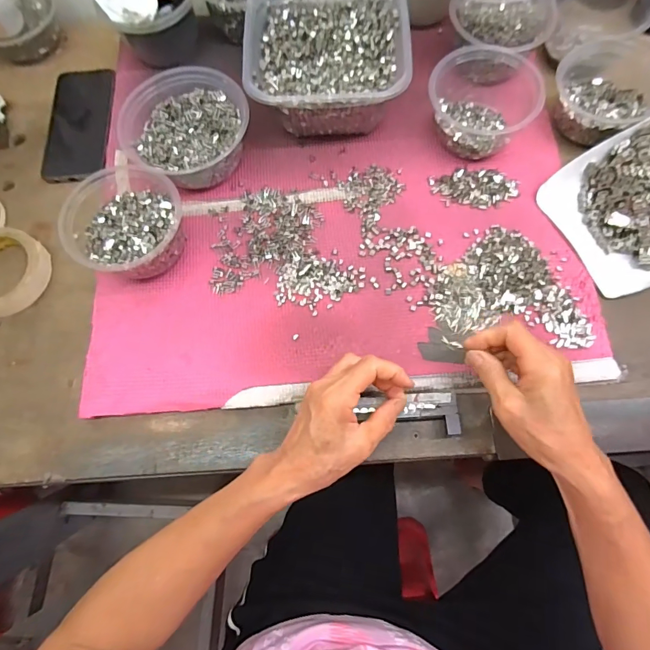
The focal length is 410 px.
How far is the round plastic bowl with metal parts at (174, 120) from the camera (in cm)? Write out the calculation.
Opposite edges: (116, 128), (247, 128)
Physical size ≈ 14.5 cm
Apparent size = 247 - 116 = 131 px
Distance = focal length * physical size / apparent size = 410 * 14.5 / 131 = 45.4 cm
